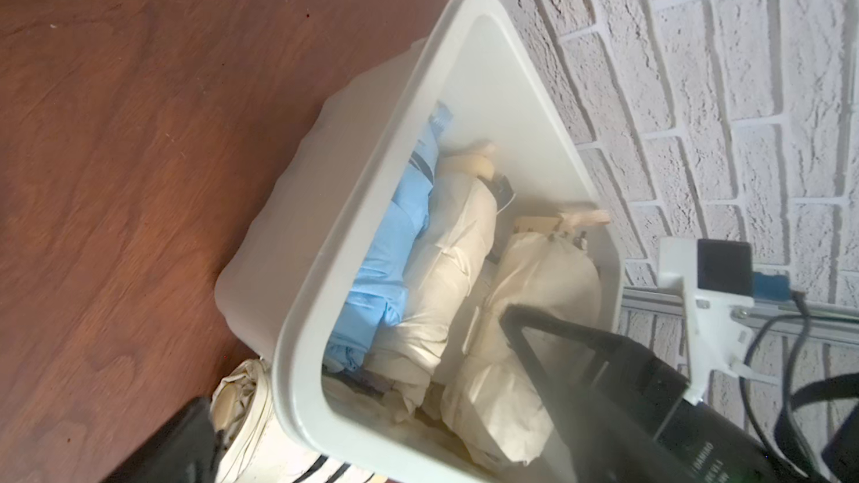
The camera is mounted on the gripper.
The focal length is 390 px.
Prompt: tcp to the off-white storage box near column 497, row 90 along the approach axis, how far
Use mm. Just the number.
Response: 190

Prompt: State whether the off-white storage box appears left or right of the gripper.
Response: right

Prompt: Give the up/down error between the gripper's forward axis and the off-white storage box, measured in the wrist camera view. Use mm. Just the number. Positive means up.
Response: +25

